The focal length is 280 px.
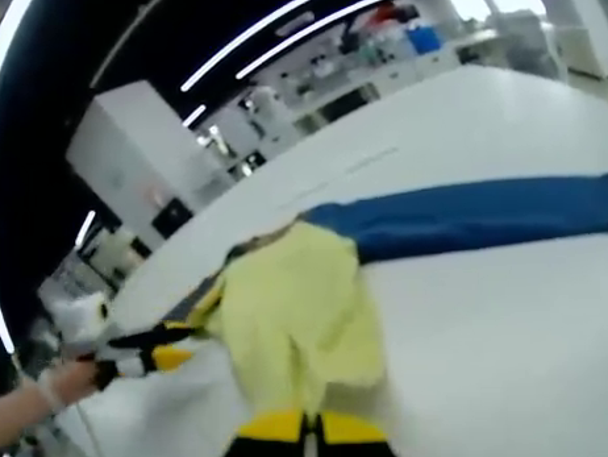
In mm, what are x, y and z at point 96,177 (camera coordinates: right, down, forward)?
(-2549, -777, 2701)

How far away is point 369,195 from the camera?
404mm

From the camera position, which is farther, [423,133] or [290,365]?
[423,133]

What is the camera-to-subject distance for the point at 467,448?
9.8 cm

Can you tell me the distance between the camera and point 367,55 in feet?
14.025

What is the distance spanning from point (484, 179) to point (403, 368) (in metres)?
0.242

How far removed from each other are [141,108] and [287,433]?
12.001 ft

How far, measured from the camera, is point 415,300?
8.01 inches

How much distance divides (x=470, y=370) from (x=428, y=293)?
76 millimetres

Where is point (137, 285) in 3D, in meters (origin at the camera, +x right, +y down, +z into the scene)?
(-0.812, 0.242, 1.147)

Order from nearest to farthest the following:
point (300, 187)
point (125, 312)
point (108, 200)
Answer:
point (300, 187)
point (125, 312)
point (108, 200)

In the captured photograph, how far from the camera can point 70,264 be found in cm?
424.8

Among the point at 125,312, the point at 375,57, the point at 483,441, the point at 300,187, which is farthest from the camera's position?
the point at 375,57

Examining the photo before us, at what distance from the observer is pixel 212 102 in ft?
17.630

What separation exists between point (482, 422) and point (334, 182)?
0.464 meters

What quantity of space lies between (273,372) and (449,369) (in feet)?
0.482

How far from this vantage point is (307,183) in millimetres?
616

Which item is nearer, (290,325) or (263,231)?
(290,325)

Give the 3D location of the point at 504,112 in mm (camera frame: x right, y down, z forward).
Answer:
(353, -230, 370)

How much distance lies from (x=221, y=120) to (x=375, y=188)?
7.902ft

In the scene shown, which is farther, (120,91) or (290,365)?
(120,91)

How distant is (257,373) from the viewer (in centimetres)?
22.3

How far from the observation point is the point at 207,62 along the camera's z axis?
420.9cm
